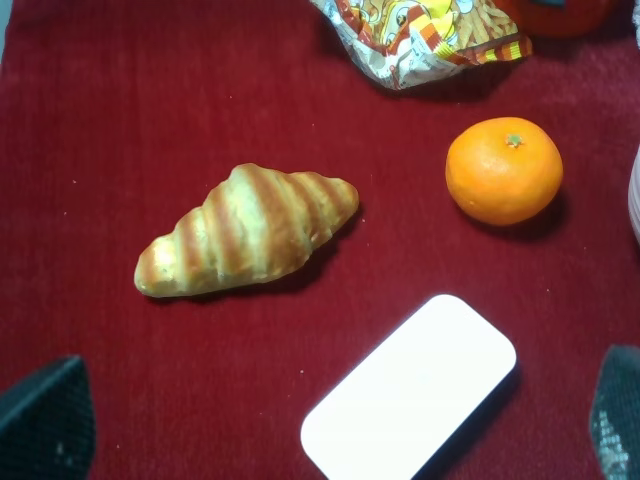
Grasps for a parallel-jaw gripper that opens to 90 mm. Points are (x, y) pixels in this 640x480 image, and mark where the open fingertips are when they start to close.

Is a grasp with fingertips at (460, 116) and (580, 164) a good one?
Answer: No

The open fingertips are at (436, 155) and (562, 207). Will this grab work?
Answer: Yes

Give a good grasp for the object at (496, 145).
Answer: [[436, 155], [564, 202]]

